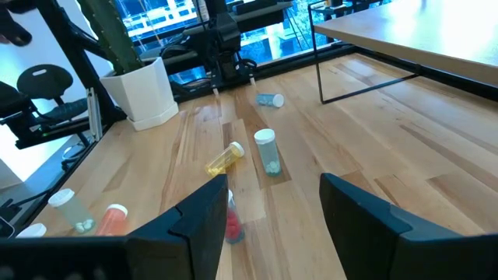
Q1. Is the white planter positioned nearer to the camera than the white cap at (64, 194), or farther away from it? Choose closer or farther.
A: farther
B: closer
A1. A

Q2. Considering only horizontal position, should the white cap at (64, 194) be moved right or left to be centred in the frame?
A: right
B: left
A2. A

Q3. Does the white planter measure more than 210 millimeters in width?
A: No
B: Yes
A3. A

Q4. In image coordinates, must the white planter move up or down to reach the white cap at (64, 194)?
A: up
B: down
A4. B

